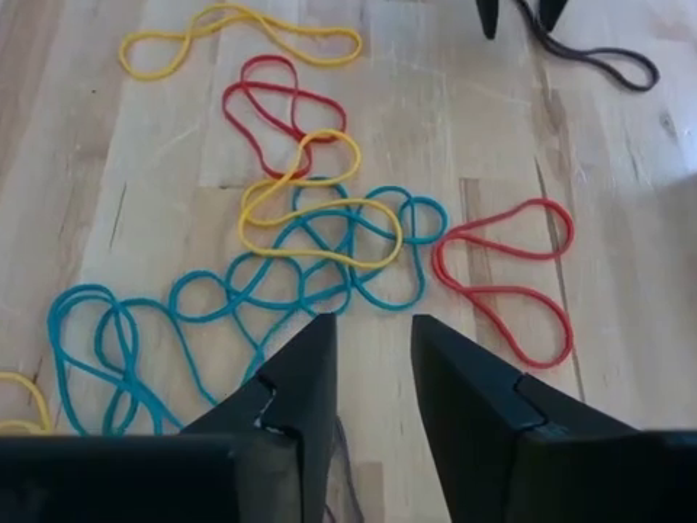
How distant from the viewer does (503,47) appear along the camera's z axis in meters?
0.285

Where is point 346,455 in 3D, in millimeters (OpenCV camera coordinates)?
(-1, 77, 188)

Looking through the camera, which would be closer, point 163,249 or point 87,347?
point 87,347

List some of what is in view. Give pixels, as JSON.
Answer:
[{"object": "rubber bands", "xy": [315, 247]}]

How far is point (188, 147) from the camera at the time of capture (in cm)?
23.7

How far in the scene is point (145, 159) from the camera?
23.2cm

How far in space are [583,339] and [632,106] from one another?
0.150 meters

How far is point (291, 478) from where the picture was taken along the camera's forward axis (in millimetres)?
46

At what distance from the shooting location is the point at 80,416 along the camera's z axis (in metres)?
0.184

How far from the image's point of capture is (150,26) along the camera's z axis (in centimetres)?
26.6

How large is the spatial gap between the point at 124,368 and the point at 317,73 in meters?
0.181

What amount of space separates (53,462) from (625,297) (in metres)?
0.246

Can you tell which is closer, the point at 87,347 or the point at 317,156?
the point at 87,347

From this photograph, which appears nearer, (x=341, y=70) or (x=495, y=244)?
(x=495, y=244)

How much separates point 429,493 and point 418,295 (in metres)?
0.081

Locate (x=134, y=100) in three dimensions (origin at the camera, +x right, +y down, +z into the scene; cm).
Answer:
(-11.2, -8.4, 24.5)

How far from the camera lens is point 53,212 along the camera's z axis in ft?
0.710

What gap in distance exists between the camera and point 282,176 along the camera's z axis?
0.764 feet
